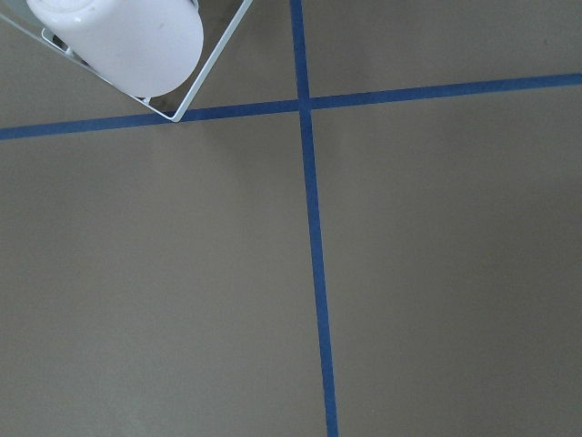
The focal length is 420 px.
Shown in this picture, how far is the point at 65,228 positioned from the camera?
1.225 ft

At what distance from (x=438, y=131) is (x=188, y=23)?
21.7cm

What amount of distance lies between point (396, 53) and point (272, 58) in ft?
0.343

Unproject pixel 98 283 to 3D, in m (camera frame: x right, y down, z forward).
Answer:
(-0.171, 0.056, 0.376)

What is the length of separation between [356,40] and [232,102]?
11.7cm

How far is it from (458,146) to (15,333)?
0.425 meters

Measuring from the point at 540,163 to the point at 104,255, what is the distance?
0.384 m

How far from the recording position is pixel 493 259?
0.363 metres

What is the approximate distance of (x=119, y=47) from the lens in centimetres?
22.4

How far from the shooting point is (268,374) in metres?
0.376

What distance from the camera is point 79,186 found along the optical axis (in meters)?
0.371

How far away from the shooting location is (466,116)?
35.6 centimetres

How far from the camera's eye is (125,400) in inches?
15.03

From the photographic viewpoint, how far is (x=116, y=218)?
0.371m

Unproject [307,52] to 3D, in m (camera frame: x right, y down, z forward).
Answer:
(0.014, -0.142, 0.357)

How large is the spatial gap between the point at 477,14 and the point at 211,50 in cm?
22.4

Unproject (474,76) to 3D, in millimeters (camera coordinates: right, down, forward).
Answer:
(153, -120, 353)

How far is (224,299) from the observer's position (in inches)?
14.68
